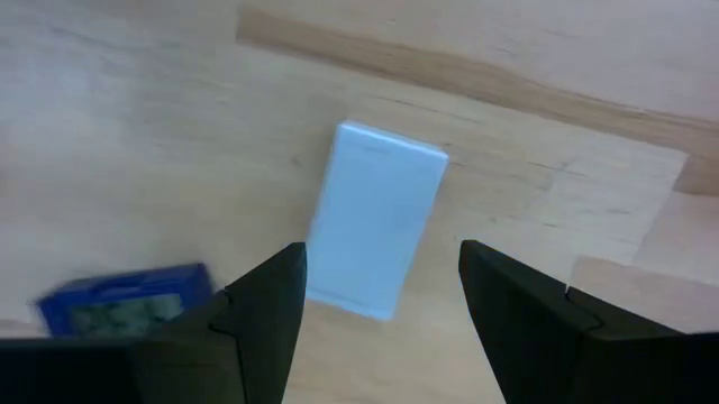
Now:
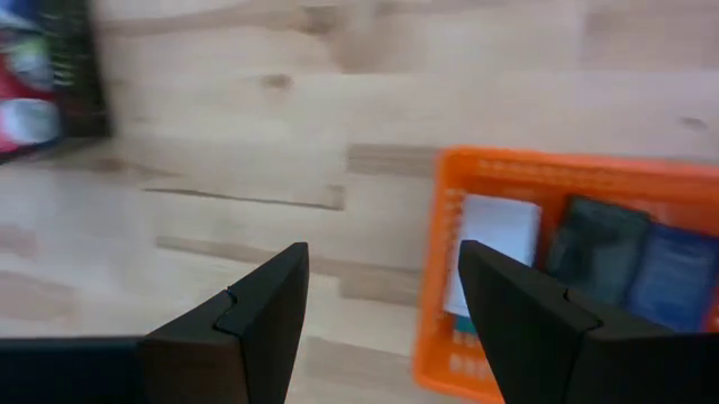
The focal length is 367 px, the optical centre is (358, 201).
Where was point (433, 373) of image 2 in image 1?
out of view
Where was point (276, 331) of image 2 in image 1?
on the gripper
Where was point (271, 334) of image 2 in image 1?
on the gripper
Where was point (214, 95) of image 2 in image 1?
out of view
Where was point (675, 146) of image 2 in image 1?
out of view
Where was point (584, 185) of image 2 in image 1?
out of view
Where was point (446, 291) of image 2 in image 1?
out of view
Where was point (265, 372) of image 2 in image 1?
on the gripper
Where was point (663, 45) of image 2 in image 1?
out of view
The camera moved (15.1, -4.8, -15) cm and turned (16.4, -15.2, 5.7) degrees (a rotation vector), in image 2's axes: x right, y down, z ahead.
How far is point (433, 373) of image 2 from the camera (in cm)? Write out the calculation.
In image 1: out of view, so can't triangulate
Depth ≈ 17.5 cm
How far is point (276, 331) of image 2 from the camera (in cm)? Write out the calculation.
In image 1: it moves with the camera, so can't triangulate
Depth ≈ 7.6 cm
